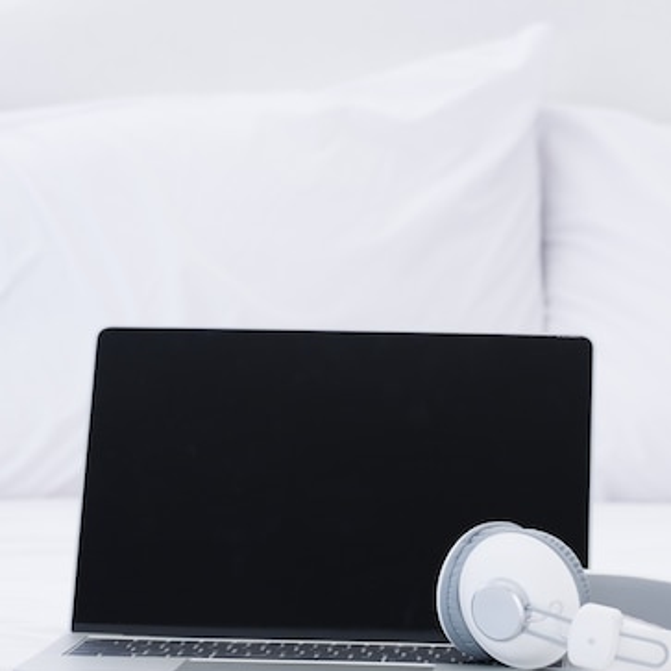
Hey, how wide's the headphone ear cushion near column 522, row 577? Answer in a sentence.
The headphone ear cushion near column 522, row 577 measures 8.1 cm across.

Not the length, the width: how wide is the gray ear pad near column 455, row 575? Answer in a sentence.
The gray ear pad near column 455, row 575 is approximately 7.6 cm in width.

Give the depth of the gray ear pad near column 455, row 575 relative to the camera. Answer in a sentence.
The gray ear pad near column 455, row 575 has a depth from the camera of 98.7 cm.

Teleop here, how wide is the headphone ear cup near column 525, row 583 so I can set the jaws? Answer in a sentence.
Width-wise, the headphone ear cup near column 525, row 583 comes in at 7.6 cm.

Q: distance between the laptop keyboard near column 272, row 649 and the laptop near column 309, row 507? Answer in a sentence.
Between the laptop keyboard near column 272, row 649 and the laptop near column 309, row 507, the distance is 9.0 cm.

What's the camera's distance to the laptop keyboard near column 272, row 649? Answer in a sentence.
Seen from the camera, the laptop keyboard near column 272, row 649 lies at a depth of 102.5 cm.

